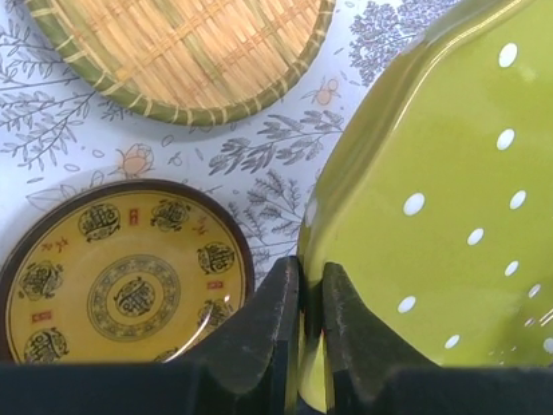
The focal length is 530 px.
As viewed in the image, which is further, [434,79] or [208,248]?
[208,248]

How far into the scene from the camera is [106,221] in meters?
0.301

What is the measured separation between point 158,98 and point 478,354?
0.205 m

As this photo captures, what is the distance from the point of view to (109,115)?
0.292 metres

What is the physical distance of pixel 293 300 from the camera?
114mm

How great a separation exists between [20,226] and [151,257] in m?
0.073

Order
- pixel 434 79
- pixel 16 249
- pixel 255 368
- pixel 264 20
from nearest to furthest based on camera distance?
pixel 255 368 < pixel 434 79 < pixel 16 249 < pixel 264 20

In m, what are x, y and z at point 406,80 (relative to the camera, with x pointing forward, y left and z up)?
(0.118, -0.030, 0.029)

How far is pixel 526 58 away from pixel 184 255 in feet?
0.771

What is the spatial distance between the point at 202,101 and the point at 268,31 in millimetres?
60

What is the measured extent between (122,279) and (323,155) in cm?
15.8

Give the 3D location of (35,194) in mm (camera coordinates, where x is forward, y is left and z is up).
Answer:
(283, 125, 7)

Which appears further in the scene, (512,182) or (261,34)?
(261,34)

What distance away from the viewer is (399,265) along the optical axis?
171 mm

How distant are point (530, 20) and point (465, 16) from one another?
0.112 ft

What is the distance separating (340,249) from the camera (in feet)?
0.485

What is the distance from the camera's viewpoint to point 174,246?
32.6cm

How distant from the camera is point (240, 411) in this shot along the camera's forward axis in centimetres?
5.1

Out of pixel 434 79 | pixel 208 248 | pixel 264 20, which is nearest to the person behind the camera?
pixel 434 79

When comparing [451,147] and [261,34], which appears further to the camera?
[261,34]

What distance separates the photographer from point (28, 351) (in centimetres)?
29.3

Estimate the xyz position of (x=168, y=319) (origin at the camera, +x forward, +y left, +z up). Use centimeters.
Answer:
(33.5, 6.8, -7.0)

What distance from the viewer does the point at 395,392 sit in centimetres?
3.9
